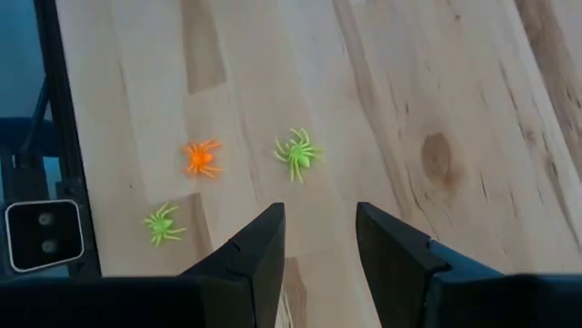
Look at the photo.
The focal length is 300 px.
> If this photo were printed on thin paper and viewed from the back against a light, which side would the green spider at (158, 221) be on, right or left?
right
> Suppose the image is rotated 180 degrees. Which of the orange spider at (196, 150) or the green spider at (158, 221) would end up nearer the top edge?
the green spider
